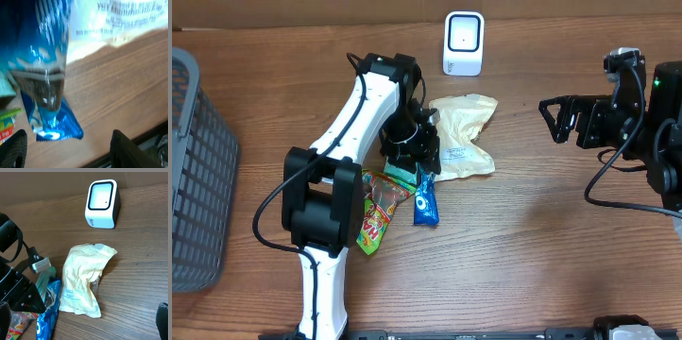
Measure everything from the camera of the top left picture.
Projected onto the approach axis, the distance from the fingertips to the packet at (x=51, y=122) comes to 0.038 m.
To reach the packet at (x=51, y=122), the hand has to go left.
